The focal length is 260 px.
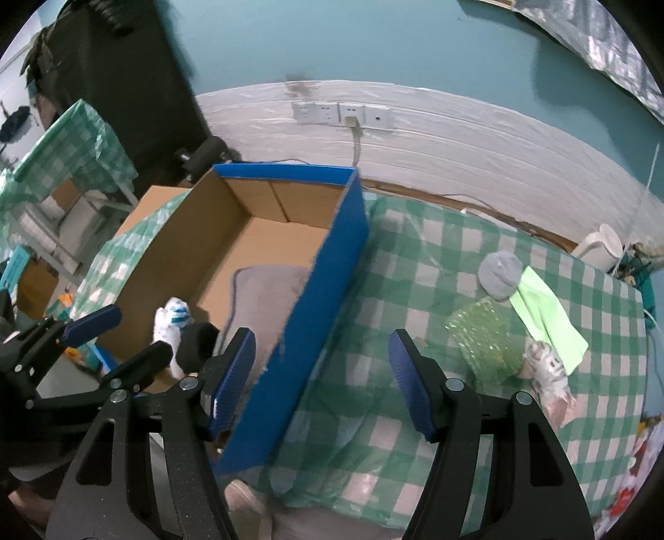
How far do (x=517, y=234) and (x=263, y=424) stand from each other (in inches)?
15.52

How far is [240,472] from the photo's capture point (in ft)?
0.676

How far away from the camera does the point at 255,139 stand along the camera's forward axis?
3.149ft

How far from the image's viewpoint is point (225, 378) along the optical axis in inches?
3.13

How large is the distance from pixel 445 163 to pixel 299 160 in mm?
565

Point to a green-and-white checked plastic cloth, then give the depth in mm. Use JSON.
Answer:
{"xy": [436, 266], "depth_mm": 310}

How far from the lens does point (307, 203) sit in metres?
0.326

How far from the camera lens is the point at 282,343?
0.562 ft

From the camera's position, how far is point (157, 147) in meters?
0.794

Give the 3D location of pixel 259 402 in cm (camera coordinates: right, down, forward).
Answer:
(-4.3, 9.4, 16.1)

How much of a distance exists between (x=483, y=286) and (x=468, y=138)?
0.545 m

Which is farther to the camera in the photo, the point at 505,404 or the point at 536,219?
the point at 536,219

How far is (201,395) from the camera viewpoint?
2.75 inches

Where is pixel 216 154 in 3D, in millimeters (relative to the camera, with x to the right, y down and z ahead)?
(-449, -488, 953)

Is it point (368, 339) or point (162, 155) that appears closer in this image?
point (368, 339)

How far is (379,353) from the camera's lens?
26.5cm

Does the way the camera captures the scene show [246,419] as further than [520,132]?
No

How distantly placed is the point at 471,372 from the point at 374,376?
11.9 cm
